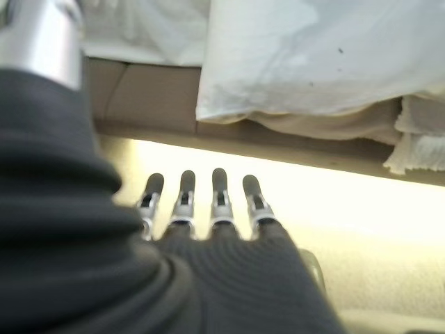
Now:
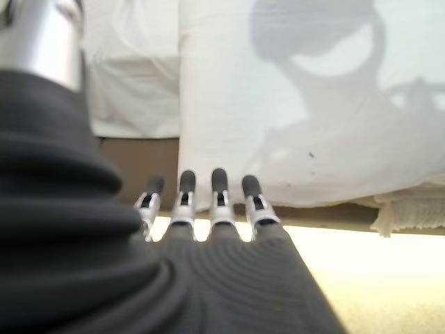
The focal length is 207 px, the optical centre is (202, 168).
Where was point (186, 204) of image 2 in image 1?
on the gripper
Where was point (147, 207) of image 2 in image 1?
on the gripper
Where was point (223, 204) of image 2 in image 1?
on the gripper
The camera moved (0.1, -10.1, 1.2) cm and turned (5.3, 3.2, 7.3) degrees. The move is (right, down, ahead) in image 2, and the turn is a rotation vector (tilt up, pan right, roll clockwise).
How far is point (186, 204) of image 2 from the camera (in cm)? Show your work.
Same point in image 1: it moves with the camera, so can't triangulate
Estimated depth ≈ 11.8 cm
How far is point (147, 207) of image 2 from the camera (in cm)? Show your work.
Same point in image 1: it moves with the camera, so can't triangulate
Estimated depth ≈ 11.9 cm
